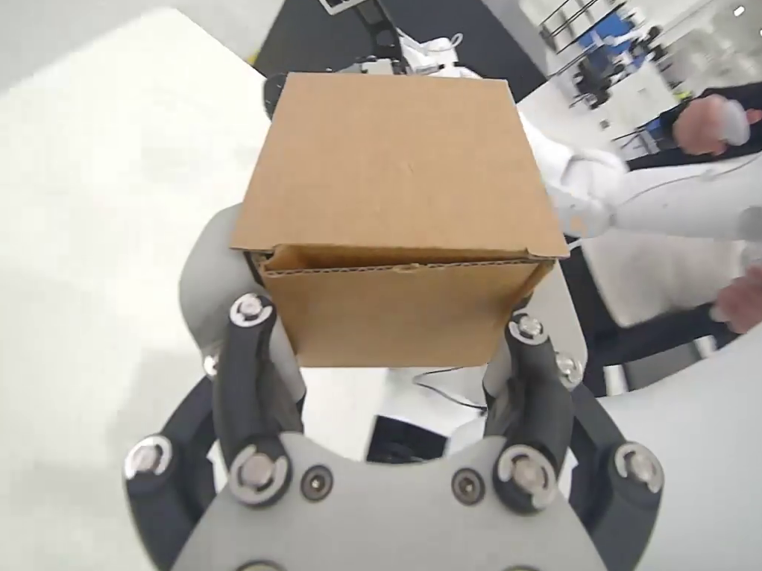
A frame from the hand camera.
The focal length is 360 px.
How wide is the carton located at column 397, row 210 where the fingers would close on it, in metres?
around 0.084 m
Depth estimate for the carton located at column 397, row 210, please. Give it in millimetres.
around 95 mm
